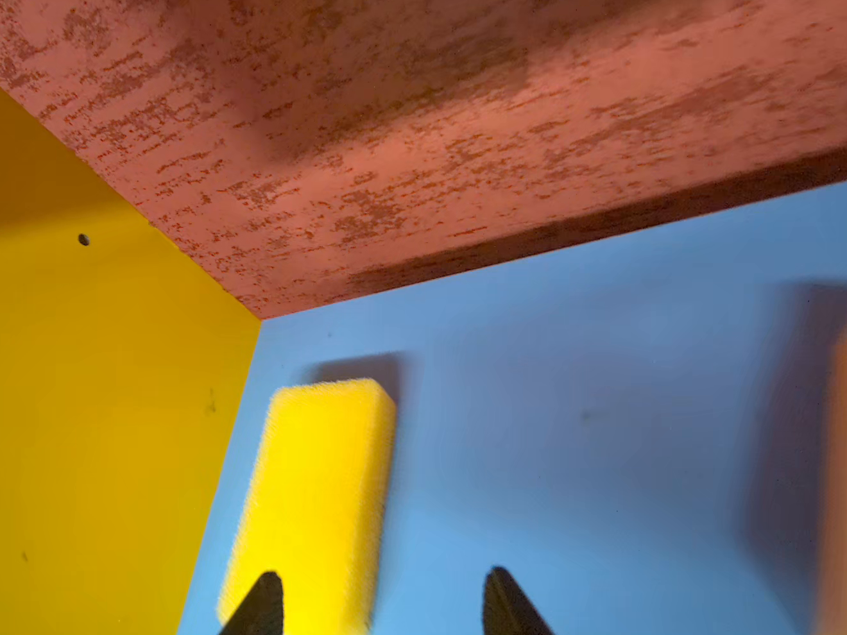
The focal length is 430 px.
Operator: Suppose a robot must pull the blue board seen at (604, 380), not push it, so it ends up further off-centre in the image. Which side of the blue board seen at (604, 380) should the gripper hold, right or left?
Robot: right
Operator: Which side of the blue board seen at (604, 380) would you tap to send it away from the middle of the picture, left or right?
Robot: left
